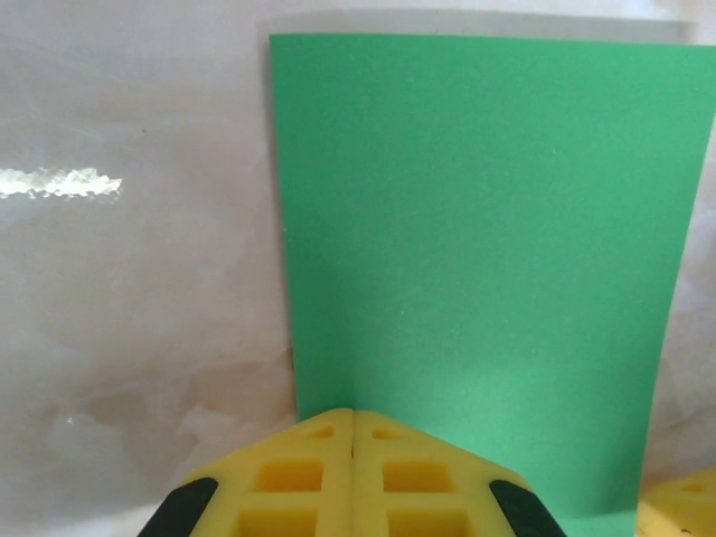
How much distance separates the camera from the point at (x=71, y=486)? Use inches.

3.2 inches.

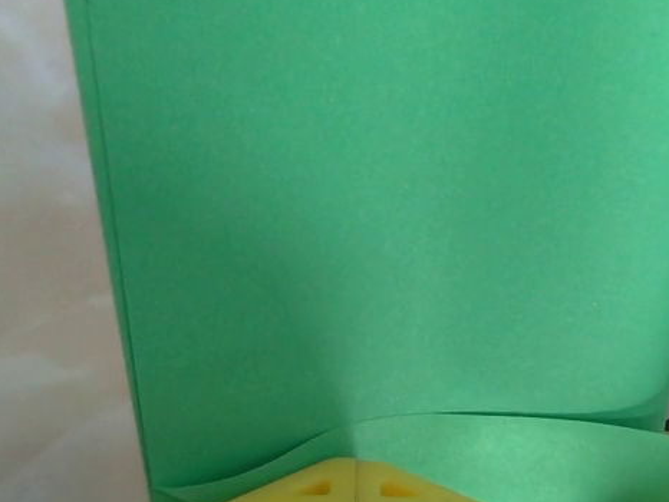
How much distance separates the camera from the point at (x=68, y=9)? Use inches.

2.2 inches.

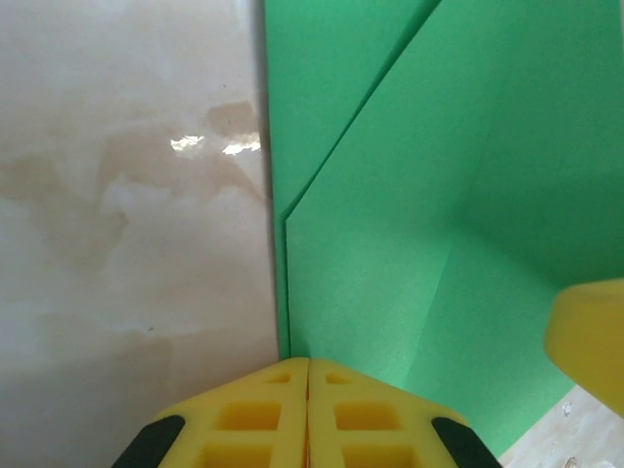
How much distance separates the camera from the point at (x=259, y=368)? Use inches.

3.5 inches.

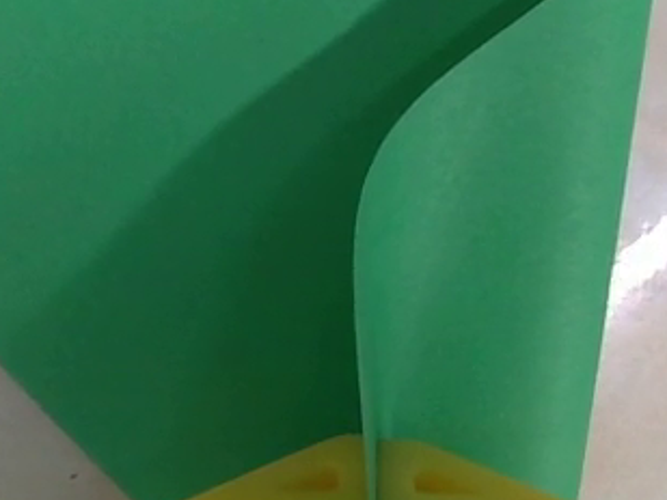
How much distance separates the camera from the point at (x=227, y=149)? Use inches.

3.8 inches.

